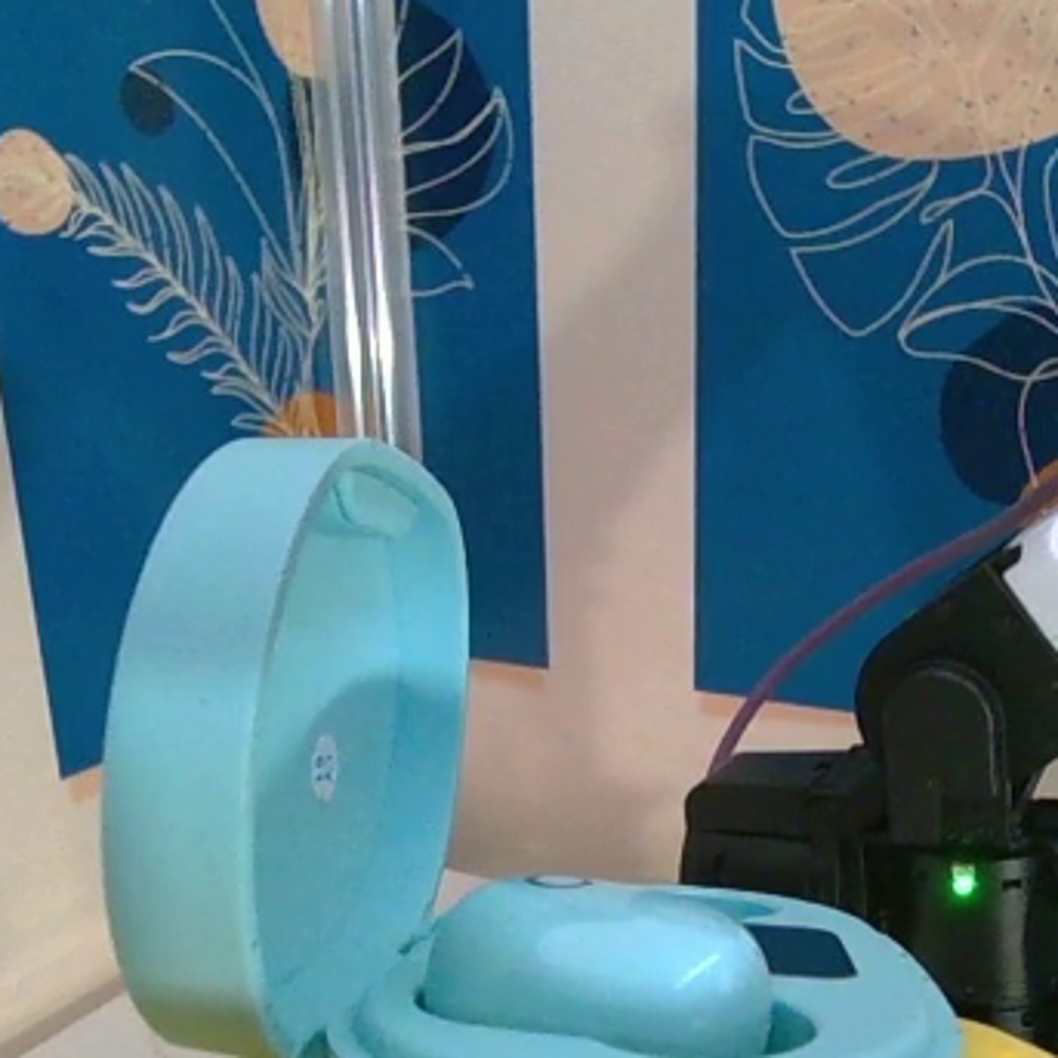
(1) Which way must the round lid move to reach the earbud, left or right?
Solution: Right
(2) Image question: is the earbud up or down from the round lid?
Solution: Down
